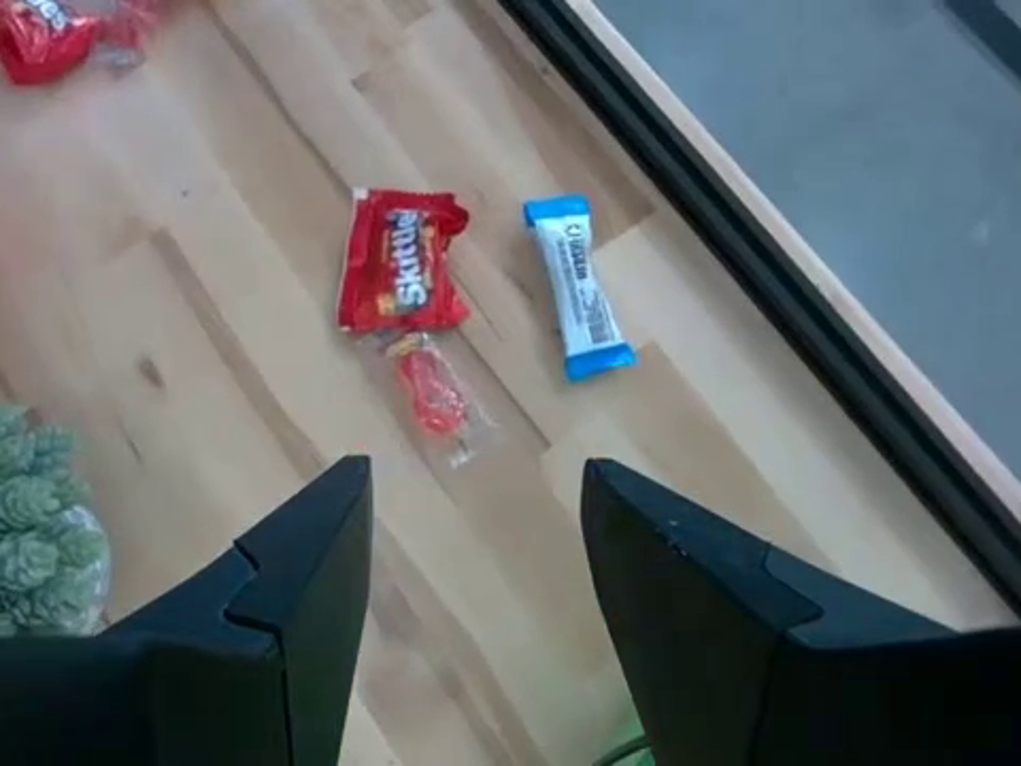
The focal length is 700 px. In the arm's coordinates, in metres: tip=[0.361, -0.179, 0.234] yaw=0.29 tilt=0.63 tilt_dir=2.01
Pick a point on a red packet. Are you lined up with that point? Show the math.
Red packet: pixel (398, 260)
Spot straight below the gripper: (505, 541)
Offset right in the image ≈ -0.049 m
Offset up in the image ≈ 0.137 m
Image right, in the arm's axes = (cos(yaw), sin(yaw)) = (cos(0.29), sin(0.29)) = (0.958, 0.286)
Image up, in the arm's axes = (-sin(yaw), cos(yaw)) = (-0.286, 0.958)
Move = offset right × image right + offset up × image up = -0.049 × (0.958, 0.286) + 0.137 × (-0.286, 0.958) = (-0.086, 0.117) m
Target = tip + move = (0.361, -0.179) + (-0.086, 0.117) = (0.275, -0.062) m
Length of the move = √((-0.086)² + 0.117²) = 0.145 m
Lined up (within 0.02 m)? 0.145 ≥ 0.02, so no
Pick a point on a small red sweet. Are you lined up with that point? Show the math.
Small red sweet: pixel (434, 394)
Spot straight below the gripper: (505, 541)
Offset right in the image ≈ -0.033 m
Offset up in the image ≈ 0.071 m
Image right, in the arm's axes = (cos(yaw), sin(yaw)) = (cos(0.29), sin(0.29)) = (0.958, 0.286)
Image up, in the arm's axes = (-sin(yaw), cos(yaw)) = (-0.286, 0.958)
Move = offset right × image right + offset up × image up = -0.033 × (0.958, 0.286) + 0.071 × (-0.286, 0.958) = (-0.052, 0.059) m
Target = tip + move = (0.361, -0.179) + (-0.052, 0.059) = (0.309, -0.120) m
Length of the move = √((-0.052)² + 0.059²) = 0.079 m
Lined up (within 0.02 m)? 0.079 ≥ 0.02, so no
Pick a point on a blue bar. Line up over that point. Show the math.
Blue bar: pixel (575, 315)
Spot straight below the gripper: (505, 541)
Offset right in the image ≈ 0.037 m
Offset up in the image ≈ 0.107 m
Image right, in the arm's axes = (cos(yaw), sin(yaw)) = (cos(0.29), sin(0.29)) = (0.958, 0.286)
Image up, in the arm's axes = (-sin(yaw), cos(yaw)) = (-0.286, 0.958)
Move = offset right × image right + offset up × image up = 0.037 × (0.958, 0.286) + 0.107 × (-0.286, 0.958) = (0.005, 0.113) m
Target = tip + move = (0.361, -0.179) + (0.005, 0.113) = (0.366, -0.066) m
Length of the move = √(0.005² + 0.113²) = 0.113 m
Lined up already (within 0.02 m)? 0.113 ≥ 0.02, so no
